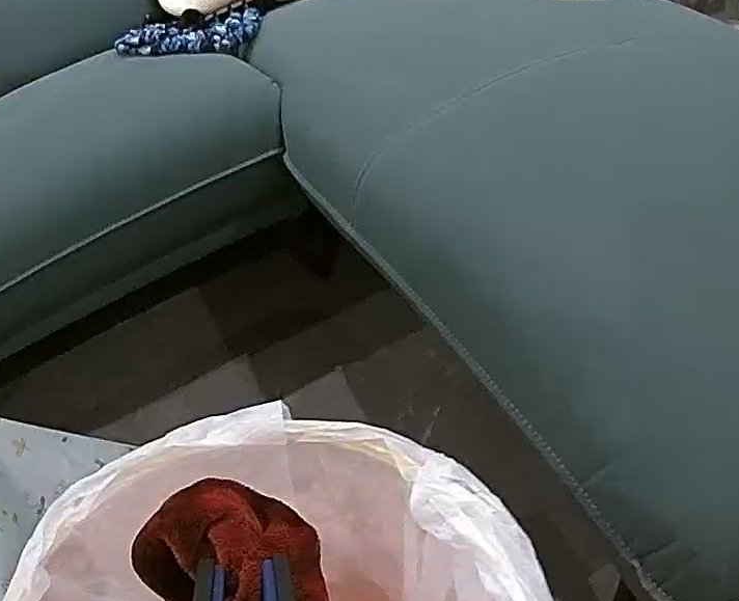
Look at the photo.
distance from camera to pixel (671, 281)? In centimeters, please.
47.5
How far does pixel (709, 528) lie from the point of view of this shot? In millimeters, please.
364
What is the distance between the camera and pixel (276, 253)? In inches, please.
46.4
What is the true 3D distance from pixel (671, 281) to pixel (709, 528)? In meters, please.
0.194
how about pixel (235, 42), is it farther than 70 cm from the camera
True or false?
true
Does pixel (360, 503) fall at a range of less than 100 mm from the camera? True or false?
false
